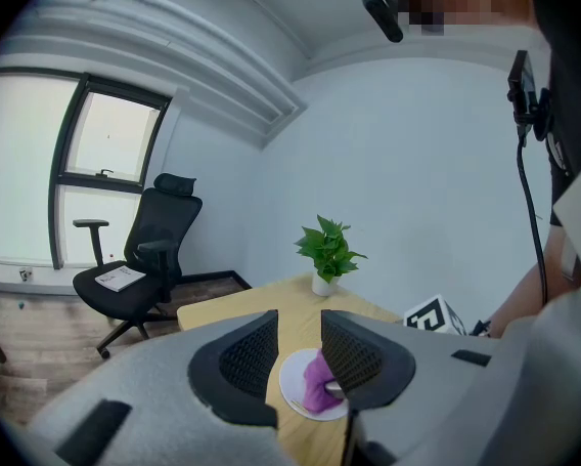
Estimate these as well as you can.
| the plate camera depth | 22.4 centimeters |
